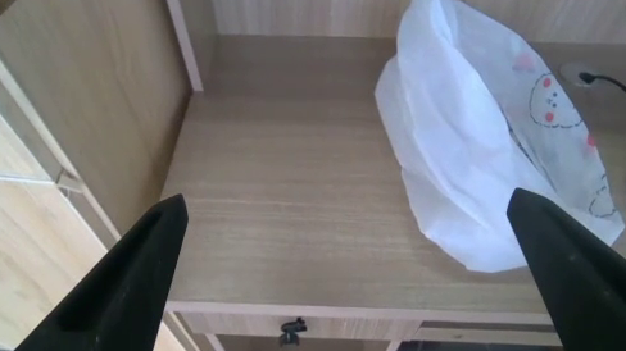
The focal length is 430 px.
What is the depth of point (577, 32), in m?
0.67
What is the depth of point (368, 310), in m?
0.43
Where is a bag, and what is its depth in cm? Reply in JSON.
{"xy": [486, 138], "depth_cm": 43.3}
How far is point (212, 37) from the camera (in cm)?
65.3
